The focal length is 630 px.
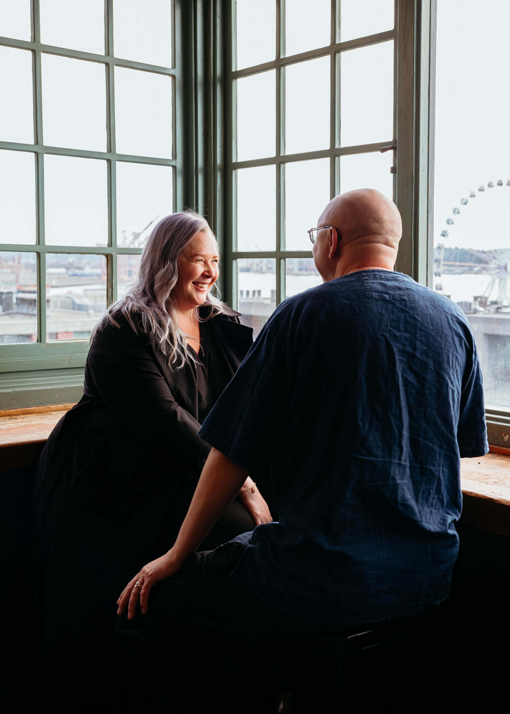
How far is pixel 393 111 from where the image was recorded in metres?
2.13

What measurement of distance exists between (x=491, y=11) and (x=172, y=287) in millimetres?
1292

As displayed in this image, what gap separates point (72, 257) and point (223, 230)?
0.69 m

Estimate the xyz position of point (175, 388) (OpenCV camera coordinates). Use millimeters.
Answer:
(-247, 96, 1963)

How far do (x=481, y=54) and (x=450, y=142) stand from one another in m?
0.27

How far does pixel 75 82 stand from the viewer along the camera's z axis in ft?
8.39

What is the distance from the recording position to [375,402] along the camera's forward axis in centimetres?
118

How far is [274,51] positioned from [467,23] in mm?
870

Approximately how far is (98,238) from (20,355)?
59 centimetres

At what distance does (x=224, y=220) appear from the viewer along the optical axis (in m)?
2.89

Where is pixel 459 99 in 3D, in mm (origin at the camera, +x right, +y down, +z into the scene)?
(652, -820, 2020)

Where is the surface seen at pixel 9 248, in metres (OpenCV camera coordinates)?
(-0.95, -0.42, 2.44)

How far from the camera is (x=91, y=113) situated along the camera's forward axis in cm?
261

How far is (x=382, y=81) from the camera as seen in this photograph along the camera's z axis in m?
2.20

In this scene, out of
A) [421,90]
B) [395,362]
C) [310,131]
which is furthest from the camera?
[310,131]

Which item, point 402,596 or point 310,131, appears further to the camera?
point 310,131

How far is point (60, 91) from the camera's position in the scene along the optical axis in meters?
2.53

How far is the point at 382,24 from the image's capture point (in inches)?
86.0

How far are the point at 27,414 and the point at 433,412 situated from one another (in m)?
1.74

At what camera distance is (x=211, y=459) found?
4.34 ft

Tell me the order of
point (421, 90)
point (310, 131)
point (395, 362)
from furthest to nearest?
point (310, 131) → point (421, 90) → point (395, 362)

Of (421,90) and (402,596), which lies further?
(421,90)

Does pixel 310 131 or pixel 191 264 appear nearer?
pixel 191 264
